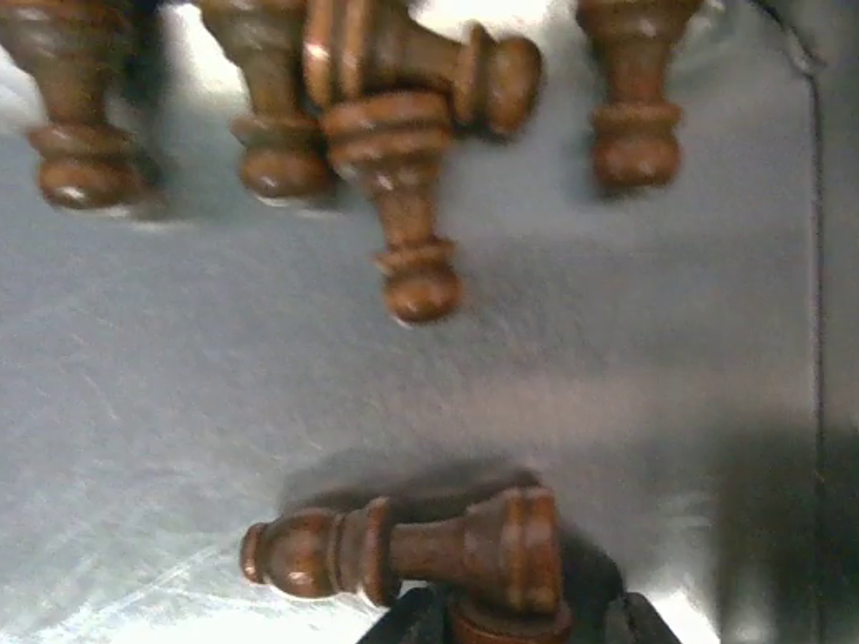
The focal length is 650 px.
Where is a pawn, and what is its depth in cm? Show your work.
Pixel: (392, 140)
Edge pixels: (380, 95), (436, 320)
Span in the image = sqrt((436 - 380)**2 + (320 - 95)**2) = 232 px
True span ~ 2.7 cm
Depth = focal length * true span / span in the image = 650 * 2.7 / 232 = 7.6 cm
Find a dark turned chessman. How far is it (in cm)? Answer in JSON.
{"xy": [495, 553], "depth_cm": 8.0}
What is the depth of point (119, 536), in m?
0.097
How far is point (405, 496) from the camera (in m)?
0.097
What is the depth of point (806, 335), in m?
0.093
